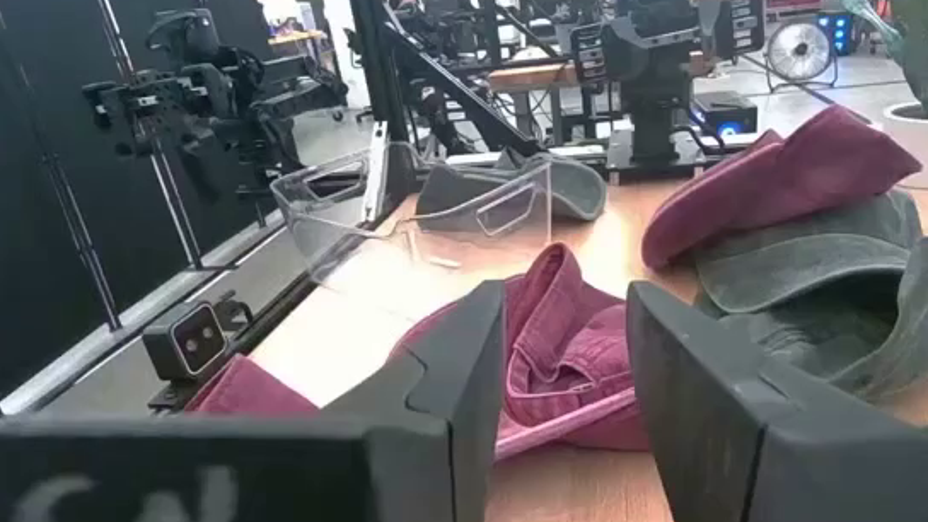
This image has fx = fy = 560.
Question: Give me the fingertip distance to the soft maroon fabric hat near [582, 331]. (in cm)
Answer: 28.7cm.

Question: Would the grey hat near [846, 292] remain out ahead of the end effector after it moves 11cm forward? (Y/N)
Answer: Y.

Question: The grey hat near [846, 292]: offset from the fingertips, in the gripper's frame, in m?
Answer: Right 0.216m / down 0.117m / forward 0.238m.

